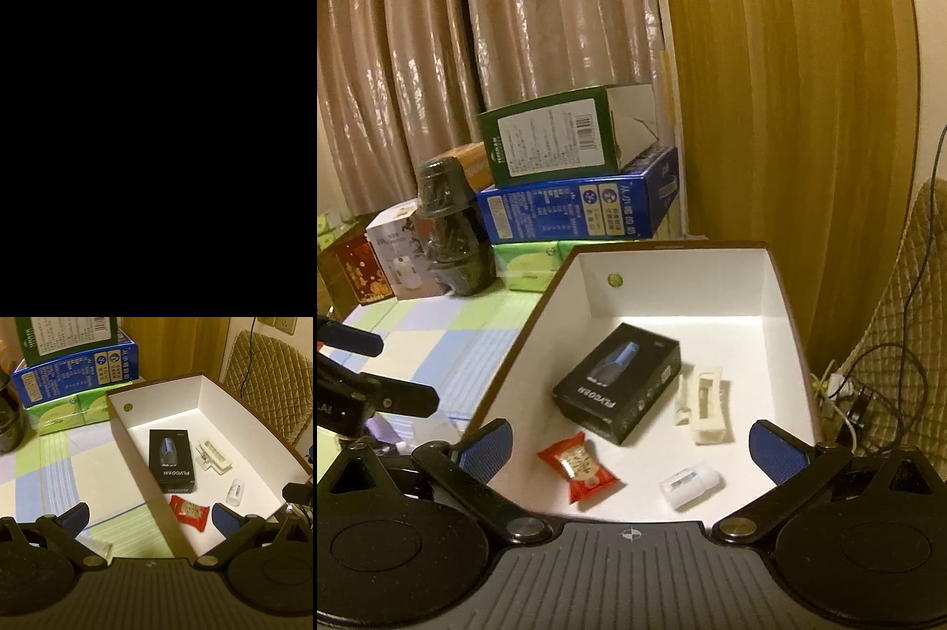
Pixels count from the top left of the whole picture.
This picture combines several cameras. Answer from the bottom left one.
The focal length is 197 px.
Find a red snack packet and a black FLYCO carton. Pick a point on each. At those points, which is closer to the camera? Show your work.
Red snack packet: pixel (190, 511), depth ≈ 30.9 cm
Black FLYCO carton: pixel (171, 460), depth ≈ 35.1 cm
Depths: 30.9 < 35.1
Closer: red snack packet
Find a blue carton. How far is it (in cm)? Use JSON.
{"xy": [76, 374], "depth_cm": 37.6}
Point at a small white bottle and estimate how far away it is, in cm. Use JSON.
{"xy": [235, 492], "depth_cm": 32.9}
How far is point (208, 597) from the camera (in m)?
0.043
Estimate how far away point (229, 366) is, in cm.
73.6
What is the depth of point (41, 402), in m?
0.391
